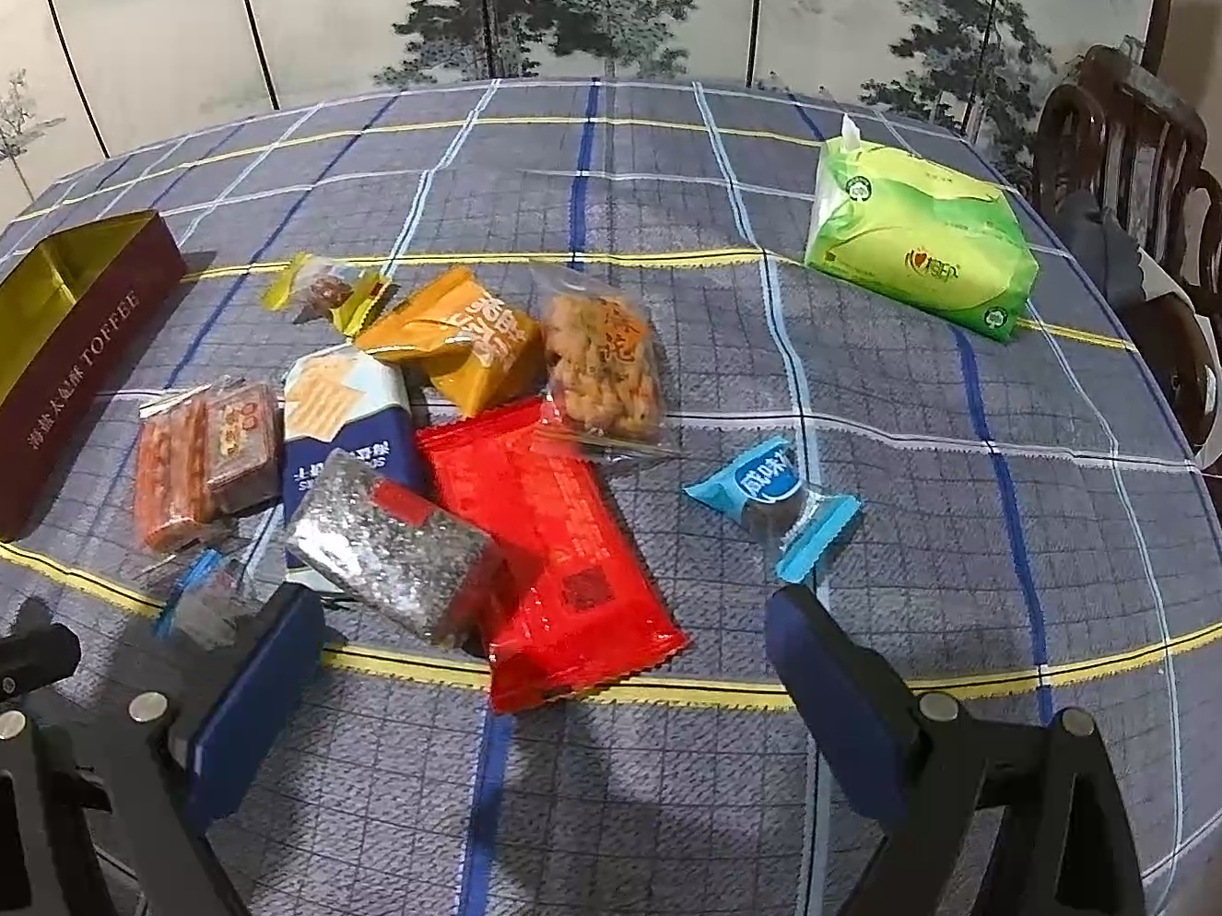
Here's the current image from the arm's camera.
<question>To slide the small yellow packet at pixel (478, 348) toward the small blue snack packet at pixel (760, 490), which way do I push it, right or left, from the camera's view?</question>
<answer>Right</answer>
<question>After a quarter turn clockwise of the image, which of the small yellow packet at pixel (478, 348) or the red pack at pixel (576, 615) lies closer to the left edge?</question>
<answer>The red pack</answer>
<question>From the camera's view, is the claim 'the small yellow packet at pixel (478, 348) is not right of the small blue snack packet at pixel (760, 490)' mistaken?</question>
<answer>No</answer>
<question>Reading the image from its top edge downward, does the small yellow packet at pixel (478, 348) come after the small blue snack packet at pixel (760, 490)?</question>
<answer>No</answer>
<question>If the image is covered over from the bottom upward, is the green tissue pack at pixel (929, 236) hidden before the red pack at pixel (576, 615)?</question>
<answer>No</answer>
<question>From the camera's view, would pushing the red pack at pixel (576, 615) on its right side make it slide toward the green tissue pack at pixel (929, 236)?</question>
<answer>No</answer>
